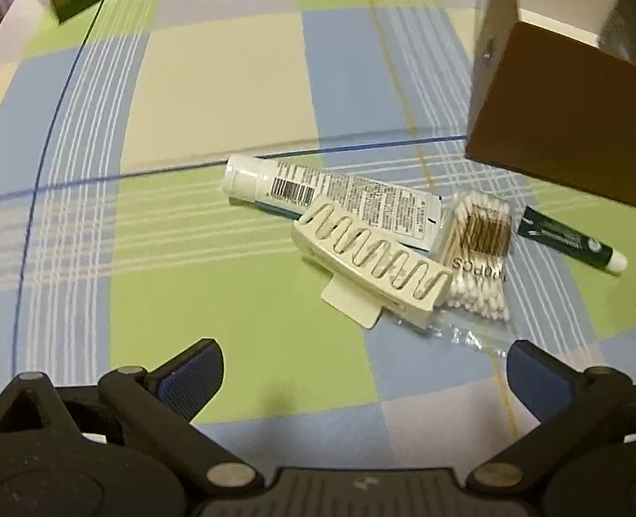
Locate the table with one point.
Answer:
(203, 89)

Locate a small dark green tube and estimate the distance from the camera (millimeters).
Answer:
(570, 242), 265 millimeters

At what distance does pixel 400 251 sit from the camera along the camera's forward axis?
226 mm

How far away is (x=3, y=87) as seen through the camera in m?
0.339

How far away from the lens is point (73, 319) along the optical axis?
0.249 meters

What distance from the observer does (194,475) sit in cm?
6.4

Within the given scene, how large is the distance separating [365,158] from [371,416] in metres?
0.170

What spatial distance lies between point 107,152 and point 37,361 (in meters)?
0.156

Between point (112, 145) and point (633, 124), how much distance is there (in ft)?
1.178

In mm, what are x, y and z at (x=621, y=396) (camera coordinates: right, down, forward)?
(62, 30, 76)

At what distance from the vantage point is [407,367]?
240mm

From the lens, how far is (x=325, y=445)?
0.724ft

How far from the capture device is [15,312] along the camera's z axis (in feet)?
0.816

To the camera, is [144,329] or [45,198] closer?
[144,329]

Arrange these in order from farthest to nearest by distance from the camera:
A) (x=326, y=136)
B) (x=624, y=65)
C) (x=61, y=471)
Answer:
1. (x=326, y=136)
2. (x=624, y=65)
3. (x=61, y=471)

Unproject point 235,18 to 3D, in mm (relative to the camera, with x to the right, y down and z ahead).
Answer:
(-81, -219, 377)

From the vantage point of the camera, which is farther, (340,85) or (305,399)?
(340,85)

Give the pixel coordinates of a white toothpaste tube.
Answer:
(332, 196)

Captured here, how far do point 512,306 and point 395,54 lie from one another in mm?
233

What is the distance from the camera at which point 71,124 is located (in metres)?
0.318
